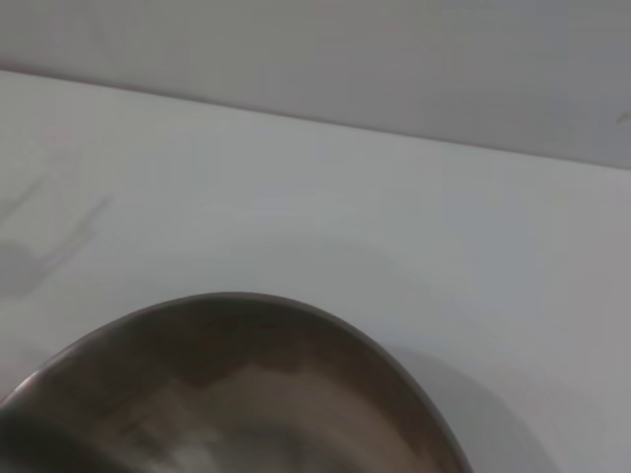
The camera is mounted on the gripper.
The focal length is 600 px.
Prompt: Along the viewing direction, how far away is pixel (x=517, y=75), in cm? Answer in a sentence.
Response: In camera coordinates, pixel (x=517, y=75) has a depth of 36.8 centimeters.

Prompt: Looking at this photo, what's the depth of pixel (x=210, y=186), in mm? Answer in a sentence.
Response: Pixel (x=210, y=186) sits 418 millimeters from the camera.

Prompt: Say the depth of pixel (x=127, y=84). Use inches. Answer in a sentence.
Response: In camera coordinates, pixel (x=127, y=84) has a depth of 20.0 inches.

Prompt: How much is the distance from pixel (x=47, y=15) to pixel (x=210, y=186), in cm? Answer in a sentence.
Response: Pixel (x=47, y=15) and pixel (x=210, y=186) are 20.5 centimeters apart.

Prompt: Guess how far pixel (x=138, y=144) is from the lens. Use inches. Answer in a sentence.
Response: The range from the camera to pixel (x=138, y=144) is 18.1 inches.

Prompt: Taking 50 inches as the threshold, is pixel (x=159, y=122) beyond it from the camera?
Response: No.

